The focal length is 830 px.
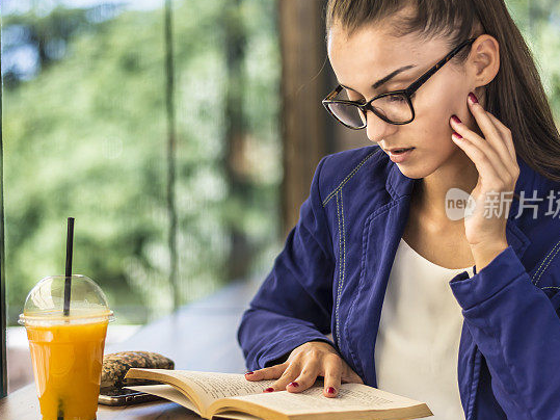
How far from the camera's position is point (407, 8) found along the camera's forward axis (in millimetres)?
1149

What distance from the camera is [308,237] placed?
1399 millimetres

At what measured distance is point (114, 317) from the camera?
1.06 m

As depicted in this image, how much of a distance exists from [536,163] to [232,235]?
101 inches

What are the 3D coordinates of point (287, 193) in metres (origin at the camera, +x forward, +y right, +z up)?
(4.75, 0.04, 0.09)

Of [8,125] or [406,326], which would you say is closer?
[406,326]

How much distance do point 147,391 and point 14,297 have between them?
18.2 inches

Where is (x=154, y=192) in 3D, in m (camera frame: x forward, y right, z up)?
(2.84, -0.43, 0.06)

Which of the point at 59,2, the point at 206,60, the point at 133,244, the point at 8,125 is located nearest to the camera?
the point at 8,125

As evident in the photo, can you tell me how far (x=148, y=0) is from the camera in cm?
281

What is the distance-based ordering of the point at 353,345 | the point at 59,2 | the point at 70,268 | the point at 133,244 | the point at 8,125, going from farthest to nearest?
the point at 133,244, the point at 59,2, the point at 8,125, the point at 353,345, the point at 70,268

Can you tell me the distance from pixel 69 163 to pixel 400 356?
1.31 meters

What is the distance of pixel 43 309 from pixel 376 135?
50cm

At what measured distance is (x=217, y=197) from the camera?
3.51 m

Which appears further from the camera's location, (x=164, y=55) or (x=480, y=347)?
(x=164, y=55)

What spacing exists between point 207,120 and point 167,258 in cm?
72

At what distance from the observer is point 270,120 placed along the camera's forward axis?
4.42 m

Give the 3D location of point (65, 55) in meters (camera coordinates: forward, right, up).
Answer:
(2.27, -0.59, 0.42)

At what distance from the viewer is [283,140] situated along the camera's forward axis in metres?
4.67

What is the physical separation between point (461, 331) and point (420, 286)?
0.10 m

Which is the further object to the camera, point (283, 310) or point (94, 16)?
point (94, 16)

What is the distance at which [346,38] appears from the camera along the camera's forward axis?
1.17 metres

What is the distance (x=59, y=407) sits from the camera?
1.00 m
